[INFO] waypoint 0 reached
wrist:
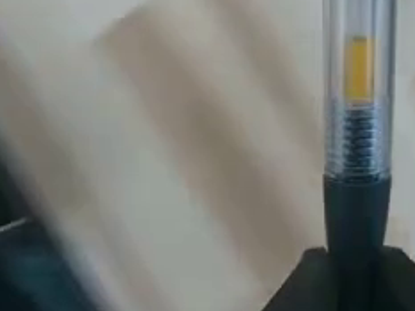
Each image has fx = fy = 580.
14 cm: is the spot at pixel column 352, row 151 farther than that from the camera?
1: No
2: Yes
1
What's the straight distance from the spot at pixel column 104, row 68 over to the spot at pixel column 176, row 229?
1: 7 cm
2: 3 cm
1
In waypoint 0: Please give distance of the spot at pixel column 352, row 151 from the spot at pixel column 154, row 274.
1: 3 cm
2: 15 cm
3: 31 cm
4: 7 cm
2
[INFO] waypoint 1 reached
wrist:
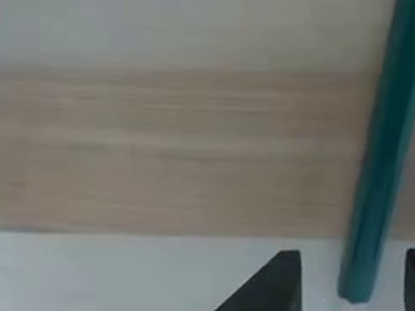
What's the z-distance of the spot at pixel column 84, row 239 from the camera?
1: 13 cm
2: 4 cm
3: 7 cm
1
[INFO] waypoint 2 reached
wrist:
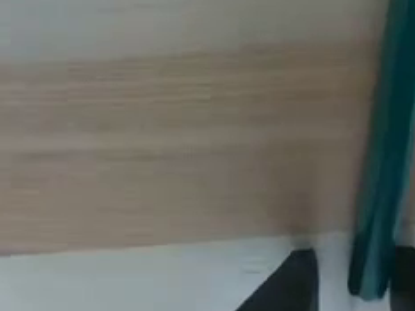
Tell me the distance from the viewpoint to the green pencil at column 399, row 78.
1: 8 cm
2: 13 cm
1
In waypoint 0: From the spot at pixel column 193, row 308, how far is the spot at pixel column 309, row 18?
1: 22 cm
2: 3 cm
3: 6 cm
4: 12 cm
4
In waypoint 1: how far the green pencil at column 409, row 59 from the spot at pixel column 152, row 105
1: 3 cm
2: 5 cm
2
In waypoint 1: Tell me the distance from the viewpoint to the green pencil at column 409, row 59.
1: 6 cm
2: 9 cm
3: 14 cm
2
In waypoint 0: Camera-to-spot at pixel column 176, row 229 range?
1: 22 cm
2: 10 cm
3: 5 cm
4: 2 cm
1
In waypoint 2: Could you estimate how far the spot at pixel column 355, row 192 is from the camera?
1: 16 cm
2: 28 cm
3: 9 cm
3
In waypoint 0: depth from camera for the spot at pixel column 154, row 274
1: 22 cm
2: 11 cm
1
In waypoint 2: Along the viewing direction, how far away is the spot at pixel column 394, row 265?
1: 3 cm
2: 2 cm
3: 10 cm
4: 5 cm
3
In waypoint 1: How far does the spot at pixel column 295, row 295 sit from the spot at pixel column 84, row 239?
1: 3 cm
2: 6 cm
2
